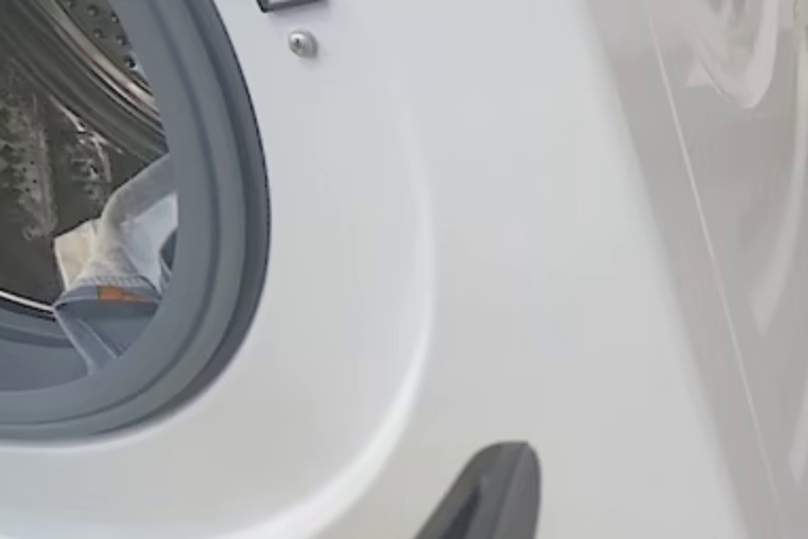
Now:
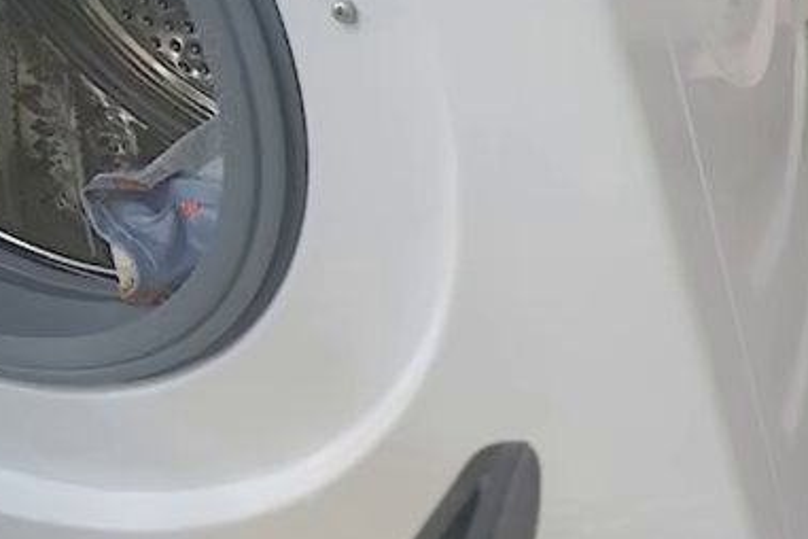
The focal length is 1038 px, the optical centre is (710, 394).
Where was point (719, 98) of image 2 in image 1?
[717, 119]
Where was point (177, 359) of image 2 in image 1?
[140, 411]
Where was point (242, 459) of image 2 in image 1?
[211, 515]
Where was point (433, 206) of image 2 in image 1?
[406, 252]
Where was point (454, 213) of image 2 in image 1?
[428, 261]
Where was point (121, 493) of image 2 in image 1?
out of view
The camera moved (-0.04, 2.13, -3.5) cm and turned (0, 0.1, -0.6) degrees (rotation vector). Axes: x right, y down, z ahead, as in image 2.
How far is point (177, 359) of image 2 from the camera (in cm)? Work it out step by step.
Same point in image 1: (140, 411)
Lens distortion: small
Without the rotation = (140, 411) rotated by (0, -0.1, 0.6) degrees = (137, 405)
Disparity in y = 405 − 359 = 46 px
Pixels from centre = 405 − 394 = 11 px
Depth = (focal length × move down − pixels from centre × move ahead) ÷ disparity = (1038 × 2.13 − 11 × (-3.5)) ÷ 46 = (2210.94 − (-38.5)) ÷ 46 = 2249.44 ÷ 46 = 48.9 cm
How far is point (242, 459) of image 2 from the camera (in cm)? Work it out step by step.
Same point in image 1: (211, 515)
Lens distortion: small
Without the rotation = (211, 515) rotated by (0, -0.1, 0.6) degrees = (208, 510)
Disparity in y = 510 − 459 = 51 px
Pixels from centre = 510 − 394 = 116 px
Depth = (focal length × move down − pixels from centre × move ahead) ÷ disparity = (1038 × 2.13 − 116 × (-3.5)) ÷ 51 = (2210.94 − (-406)) ÷ 51 = 2616.94 ÷ 51 = 51.3 cm
